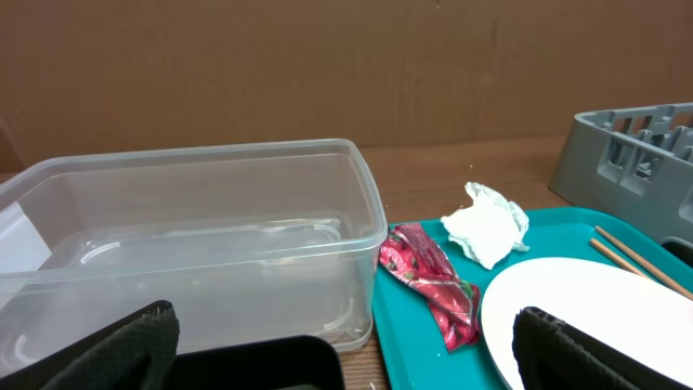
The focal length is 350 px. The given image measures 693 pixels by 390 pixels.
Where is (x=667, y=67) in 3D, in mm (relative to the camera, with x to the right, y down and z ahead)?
(572, -229, 622)

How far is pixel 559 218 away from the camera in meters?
0.41

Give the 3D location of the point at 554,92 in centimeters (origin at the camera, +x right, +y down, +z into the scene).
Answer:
(36.9, -18.3, 61.9)

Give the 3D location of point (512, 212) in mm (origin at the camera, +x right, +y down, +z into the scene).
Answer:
(177, 18, 376)

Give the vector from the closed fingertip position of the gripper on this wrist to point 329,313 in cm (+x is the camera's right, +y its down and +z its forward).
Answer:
(-1.2, 5.2, 16.0)

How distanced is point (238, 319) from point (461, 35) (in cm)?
52.2

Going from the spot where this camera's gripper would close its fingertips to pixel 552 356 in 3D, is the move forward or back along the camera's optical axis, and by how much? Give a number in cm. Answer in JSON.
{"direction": "back", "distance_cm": 1.7}

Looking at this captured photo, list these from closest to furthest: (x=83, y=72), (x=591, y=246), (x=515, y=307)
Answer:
1. (x=515, y=307)
2. (x=591, y=246)
3. (x=83, y=72)

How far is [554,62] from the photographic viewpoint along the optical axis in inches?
23.26

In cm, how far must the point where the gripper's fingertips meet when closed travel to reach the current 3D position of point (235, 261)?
13.8

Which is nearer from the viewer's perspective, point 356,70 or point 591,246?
point 591,246

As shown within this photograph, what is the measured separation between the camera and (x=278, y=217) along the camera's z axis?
1.349ft

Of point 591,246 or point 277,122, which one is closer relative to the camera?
point 591,246

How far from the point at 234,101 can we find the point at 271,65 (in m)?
0.08

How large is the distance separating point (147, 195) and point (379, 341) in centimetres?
28.4

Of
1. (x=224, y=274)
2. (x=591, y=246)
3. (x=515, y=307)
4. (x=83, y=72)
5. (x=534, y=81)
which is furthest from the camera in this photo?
(x=534, y=81)

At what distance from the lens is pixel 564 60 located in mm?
591

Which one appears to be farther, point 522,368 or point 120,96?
point 120,96

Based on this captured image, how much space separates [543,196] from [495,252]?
0.593 feet

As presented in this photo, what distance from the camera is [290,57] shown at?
534mm

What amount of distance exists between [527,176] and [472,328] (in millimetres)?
332

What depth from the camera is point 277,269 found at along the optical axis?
0.733 ft

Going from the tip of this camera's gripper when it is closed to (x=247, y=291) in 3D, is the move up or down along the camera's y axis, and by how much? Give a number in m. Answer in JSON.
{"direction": "down", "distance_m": 0.030}

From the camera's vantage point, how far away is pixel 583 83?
2.024 feet

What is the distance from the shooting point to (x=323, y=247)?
8.66 inches

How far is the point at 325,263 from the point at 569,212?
328 mm

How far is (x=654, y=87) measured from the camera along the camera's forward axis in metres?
0.64
